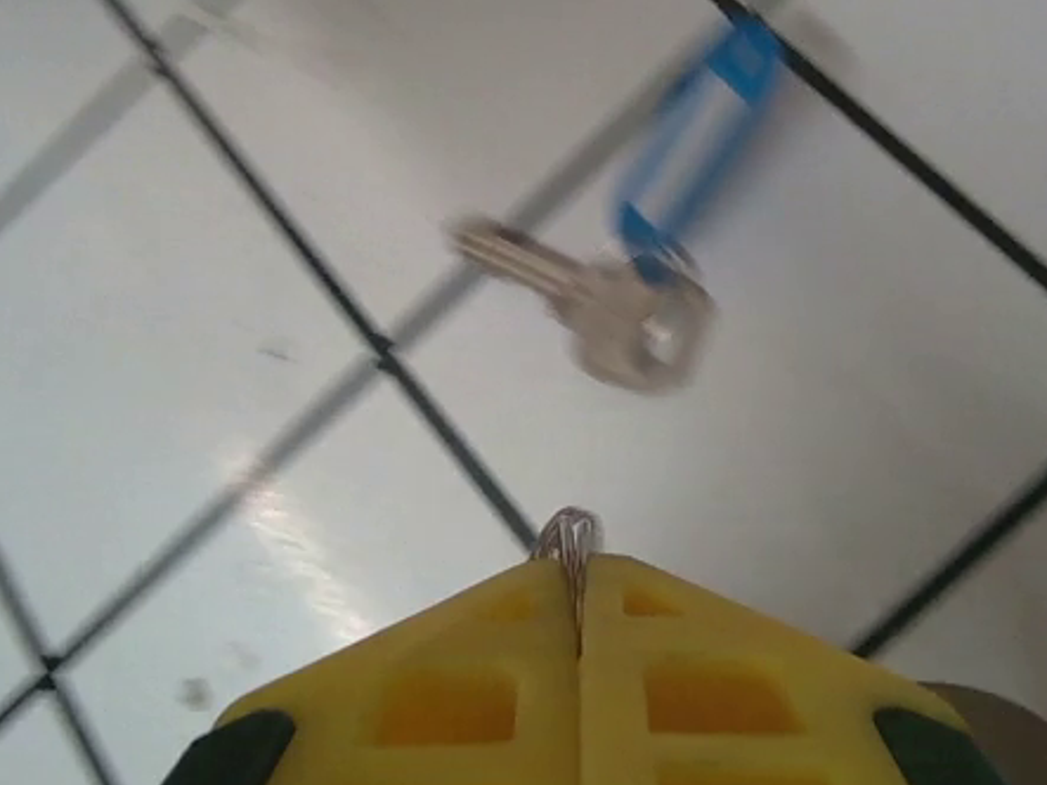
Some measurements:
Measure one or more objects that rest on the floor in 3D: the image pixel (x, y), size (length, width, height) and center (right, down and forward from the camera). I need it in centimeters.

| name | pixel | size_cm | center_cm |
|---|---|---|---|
| blue key tag | [696, 135] | [4.6, 2.0, 2.2] | [3.0, -4.5, 16.7] |

